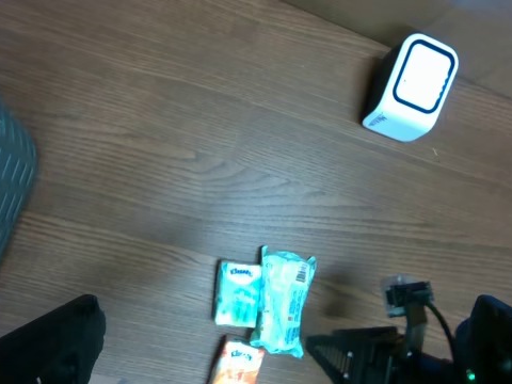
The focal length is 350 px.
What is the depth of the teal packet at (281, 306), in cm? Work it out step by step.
Actual size ≈ 12.5 cm
Opposite edges: (275, 353), (289, 252)
Apparent size = √((289 − 275)² + (353 − 252)²) = 102 px
Depth = focal length × actual size ÷ apparent size = 350 × 12.5 ÷ 102 = 42.9 cm
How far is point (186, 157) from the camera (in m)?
0.45
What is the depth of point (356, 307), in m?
0.49
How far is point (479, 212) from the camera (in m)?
0.56
